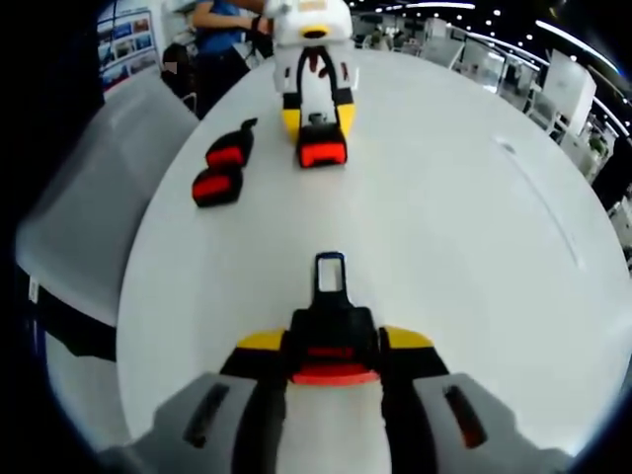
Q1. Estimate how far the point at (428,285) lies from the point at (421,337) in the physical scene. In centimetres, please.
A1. 6.0 centimetres.

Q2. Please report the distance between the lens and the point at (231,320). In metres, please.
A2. 0.133 metres.

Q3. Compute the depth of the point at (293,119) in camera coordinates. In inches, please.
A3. 8.3 inches.

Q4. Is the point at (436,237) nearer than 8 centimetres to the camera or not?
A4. No.

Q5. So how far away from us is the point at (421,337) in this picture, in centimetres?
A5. 8.8 centimetres.

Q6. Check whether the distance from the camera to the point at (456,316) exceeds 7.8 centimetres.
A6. Yes.

